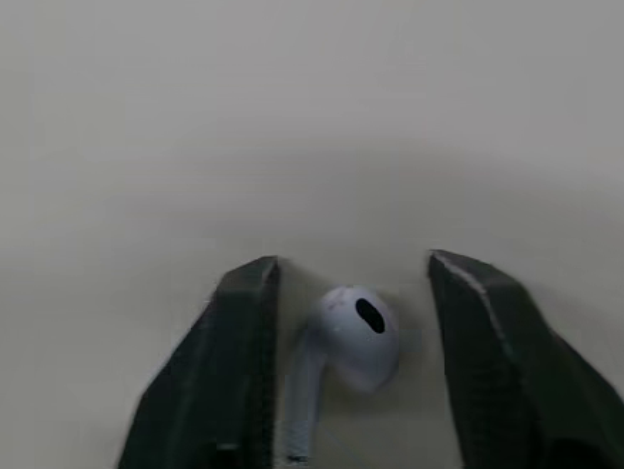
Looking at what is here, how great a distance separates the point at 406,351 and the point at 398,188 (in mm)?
29

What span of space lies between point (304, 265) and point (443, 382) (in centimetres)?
3.1

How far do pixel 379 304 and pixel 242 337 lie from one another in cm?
3.0

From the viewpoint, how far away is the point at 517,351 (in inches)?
2.60

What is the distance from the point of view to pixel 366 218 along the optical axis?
102 mm

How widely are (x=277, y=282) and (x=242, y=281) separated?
0.013 meters

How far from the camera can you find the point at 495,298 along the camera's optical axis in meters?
0.074

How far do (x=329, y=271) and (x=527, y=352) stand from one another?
0.041m

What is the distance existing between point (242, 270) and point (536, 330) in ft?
0.137

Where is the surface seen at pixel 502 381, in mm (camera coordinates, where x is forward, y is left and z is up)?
(68, -23, -18)

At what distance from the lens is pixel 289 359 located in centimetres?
9.6

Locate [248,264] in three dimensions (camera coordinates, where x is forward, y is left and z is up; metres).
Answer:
(0.091, 0.010, -0.005)

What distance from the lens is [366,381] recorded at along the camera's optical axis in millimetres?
92

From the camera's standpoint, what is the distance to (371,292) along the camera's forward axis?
0.320ft

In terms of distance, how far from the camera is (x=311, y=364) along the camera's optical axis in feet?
0.313

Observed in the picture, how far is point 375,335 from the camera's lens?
9.2 cm

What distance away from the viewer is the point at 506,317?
0.234 ft

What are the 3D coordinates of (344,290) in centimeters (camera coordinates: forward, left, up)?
(9.7, -0.6, -1.0)
